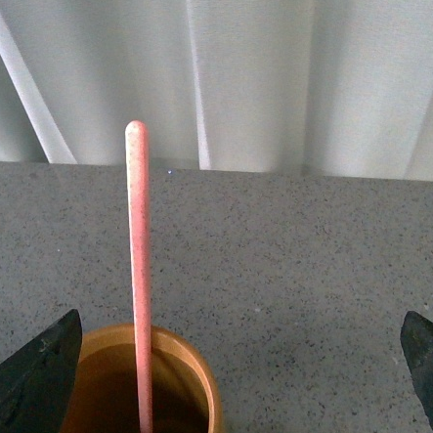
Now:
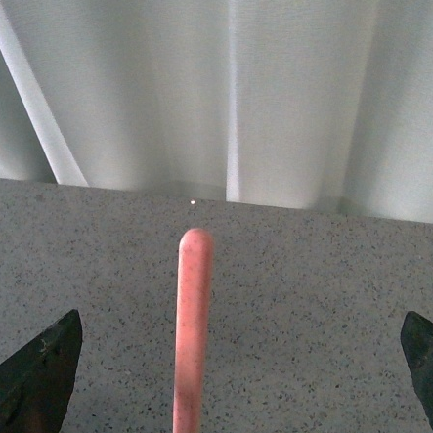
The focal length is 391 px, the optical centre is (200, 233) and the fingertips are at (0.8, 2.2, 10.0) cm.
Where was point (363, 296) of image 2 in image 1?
[314, 238]
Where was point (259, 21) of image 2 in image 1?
[212, 5]
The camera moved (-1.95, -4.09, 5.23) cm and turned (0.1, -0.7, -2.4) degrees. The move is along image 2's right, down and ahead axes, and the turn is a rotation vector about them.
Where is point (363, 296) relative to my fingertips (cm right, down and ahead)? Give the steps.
Same point in image 1: (314, 238)
Lens distortion: small
With the camera's turn undone = (314, 238) rotated by (-0.1, 0.7, 2.4) degrees = (319, 244)
Shift in y = 244 - 296 = -52 px
Pixels from centre = 244 - 233 = 11 px
Depth = (focal length * move down - pixels from centre * move ahead) / shift = (391 * (-4.09) - 11 * 5.23) / (-52) = (-1599.19 - 57.53) / (-52) = -1656.72 / (-52) = 31.9 cm
Right of the camera = (x - centre x) * depth / focal length = (363 - 200) * 31.9 / 391 = 13.3 cm
Down from the camera = (y - centre y) * depth / focal length = (296 - 233) * 31.9 / 391 = 5.1 cm
From the fingertips = (right, down, depth) - fingertips = (13.3, 5.1, 31.9) - (0.8, 2.2, 10.0) = (12.5, 2.9, 21.9) cm
Between the fingers? no
